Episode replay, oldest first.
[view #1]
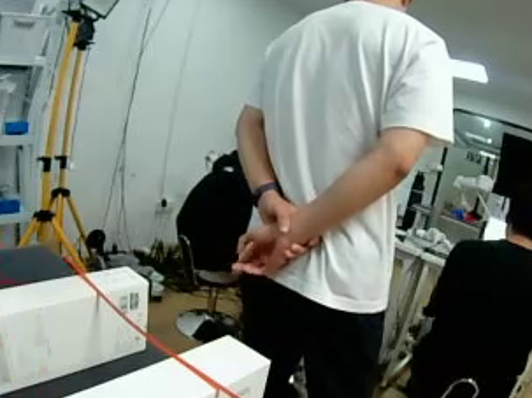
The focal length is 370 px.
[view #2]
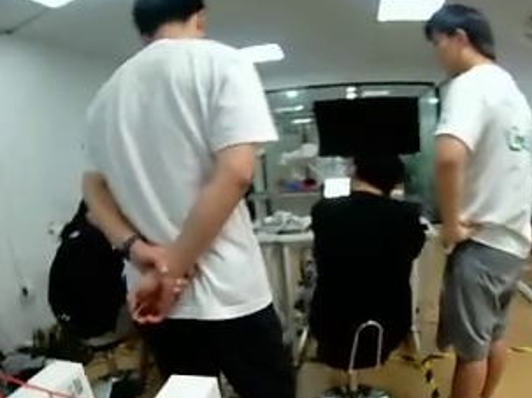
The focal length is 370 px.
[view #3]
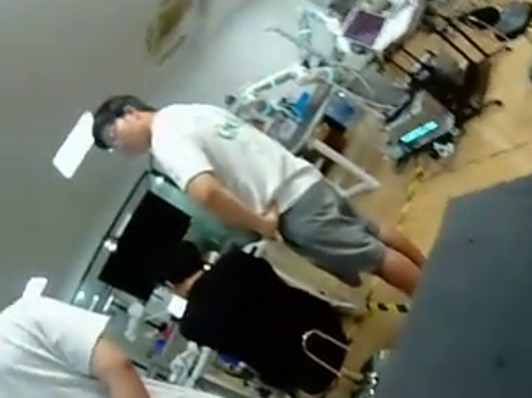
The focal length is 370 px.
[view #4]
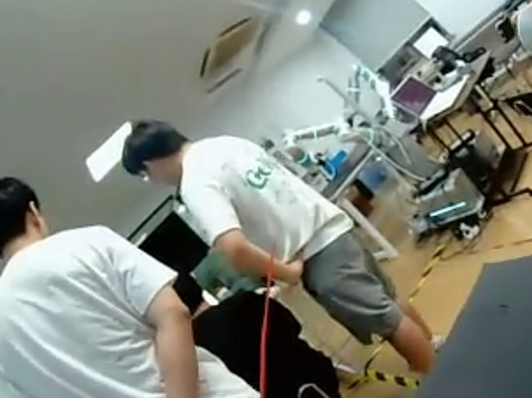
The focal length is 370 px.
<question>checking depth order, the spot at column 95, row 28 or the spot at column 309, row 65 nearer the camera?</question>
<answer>the spot at column 95, row 28</answer>
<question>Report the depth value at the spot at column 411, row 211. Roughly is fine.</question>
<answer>3060 mm</answer>
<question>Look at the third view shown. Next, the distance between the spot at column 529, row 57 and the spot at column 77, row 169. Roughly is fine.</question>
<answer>4107 mm</answer>
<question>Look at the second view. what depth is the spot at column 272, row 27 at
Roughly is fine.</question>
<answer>3620 mm</answer>
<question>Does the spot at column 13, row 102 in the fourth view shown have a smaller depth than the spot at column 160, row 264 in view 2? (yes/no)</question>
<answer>no</answer>
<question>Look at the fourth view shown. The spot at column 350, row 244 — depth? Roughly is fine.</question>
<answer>1259 mm</answer>
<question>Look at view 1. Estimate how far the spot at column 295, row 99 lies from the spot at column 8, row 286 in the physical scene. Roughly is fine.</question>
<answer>670 mm</answer>
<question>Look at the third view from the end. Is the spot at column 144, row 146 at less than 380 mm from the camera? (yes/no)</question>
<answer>no</answer>
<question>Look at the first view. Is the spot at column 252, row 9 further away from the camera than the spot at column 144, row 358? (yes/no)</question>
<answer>yes</answer>
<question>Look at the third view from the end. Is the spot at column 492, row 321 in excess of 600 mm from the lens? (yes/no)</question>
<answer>yes</answer>
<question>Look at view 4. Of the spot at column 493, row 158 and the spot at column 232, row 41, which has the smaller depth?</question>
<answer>the spot at column 493, row 158</answer>
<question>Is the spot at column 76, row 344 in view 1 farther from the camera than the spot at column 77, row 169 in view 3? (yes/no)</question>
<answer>no</answer>
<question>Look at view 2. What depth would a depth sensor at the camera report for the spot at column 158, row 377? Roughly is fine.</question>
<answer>1897 mm</answer>
